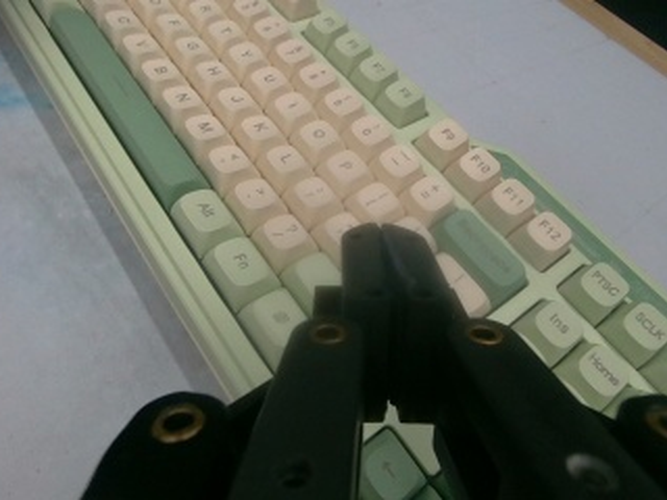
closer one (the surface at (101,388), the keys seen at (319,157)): surface at (101,388)
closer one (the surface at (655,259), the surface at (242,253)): surface at (242,253)
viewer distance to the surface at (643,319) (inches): 6
